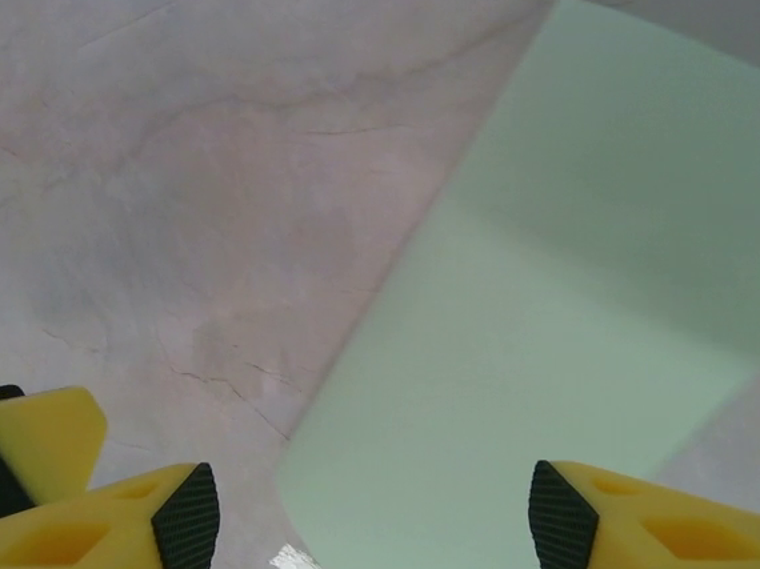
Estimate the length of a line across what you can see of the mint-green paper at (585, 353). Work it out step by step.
True size ≈ 10.0 cm
Edges: (410, 245), (699, 423)
Apparent size = √((699 - 410)² + (423 - 245)²) = 339 px
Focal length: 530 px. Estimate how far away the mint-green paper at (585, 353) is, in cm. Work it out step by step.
Distance = focal length × true size / apparent size = 530 × 10.0 / 339 = 15.6 cm
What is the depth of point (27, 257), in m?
0.298
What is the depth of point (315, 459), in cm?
21.3
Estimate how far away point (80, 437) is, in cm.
14.0
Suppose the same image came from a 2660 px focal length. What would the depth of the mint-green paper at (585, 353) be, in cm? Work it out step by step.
Distance = focal length × true size / apparent size = 2660 × 10.0 / 339 = 78.5 cm
